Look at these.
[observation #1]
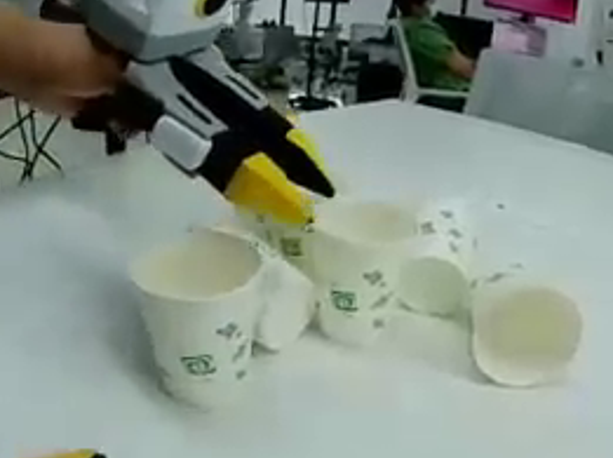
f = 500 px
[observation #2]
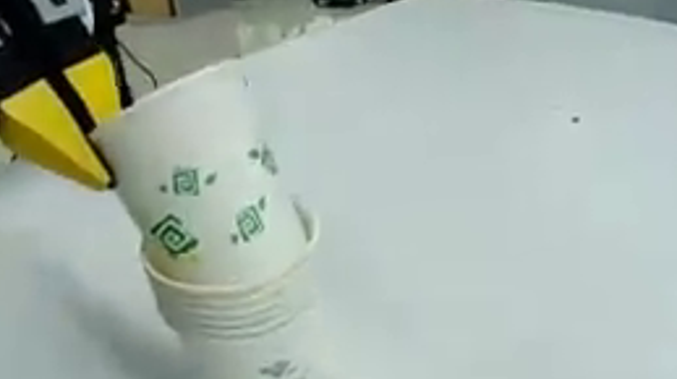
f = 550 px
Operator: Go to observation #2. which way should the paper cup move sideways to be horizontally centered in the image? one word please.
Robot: right
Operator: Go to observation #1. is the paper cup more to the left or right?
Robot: right
